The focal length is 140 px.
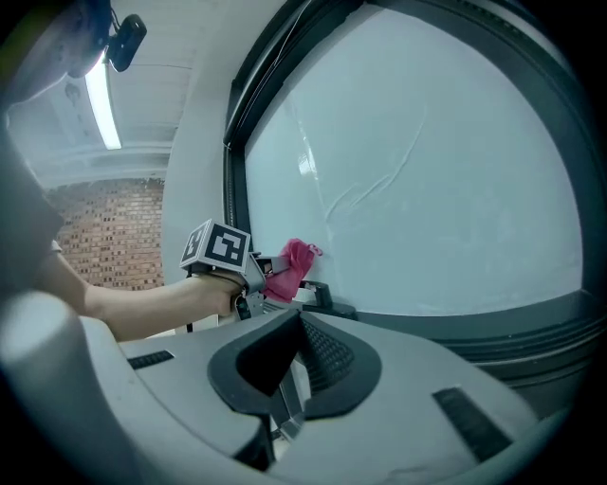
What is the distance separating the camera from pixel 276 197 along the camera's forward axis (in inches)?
16.85

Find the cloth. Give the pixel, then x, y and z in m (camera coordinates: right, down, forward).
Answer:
(292, 258), at (-0.015, 0.040, 0.300)

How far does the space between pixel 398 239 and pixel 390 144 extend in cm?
14.6

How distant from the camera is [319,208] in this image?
0.974ft

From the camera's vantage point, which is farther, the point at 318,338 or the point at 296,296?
the point at 296,296

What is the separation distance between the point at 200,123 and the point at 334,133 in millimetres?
880

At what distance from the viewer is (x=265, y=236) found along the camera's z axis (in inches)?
19.48

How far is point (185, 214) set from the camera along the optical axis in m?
0.513

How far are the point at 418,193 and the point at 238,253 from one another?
26.1 cm

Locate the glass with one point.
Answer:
(428, 188)

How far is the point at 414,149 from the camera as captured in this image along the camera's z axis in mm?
148

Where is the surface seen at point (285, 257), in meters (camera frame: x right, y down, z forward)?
(-0.031, 0.038, 0.299)

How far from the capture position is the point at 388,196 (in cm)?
18.9

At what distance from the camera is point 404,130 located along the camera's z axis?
0.502ft

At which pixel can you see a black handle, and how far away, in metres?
[326,296], 0.250 metres

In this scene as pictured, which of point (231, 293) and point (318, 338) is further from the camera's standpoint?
point (231, 293)

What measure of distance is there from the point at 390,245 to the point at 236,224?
0.553 metres

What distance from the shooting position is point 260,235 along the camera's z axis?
1.720 ft

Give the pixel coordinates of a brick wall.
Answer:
(103, 237)

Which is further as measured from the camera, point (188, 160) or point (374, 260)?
point (188, 160)

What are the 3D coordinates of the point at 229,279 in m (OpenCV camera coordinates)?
(-0.096, 0.056, 0.183)
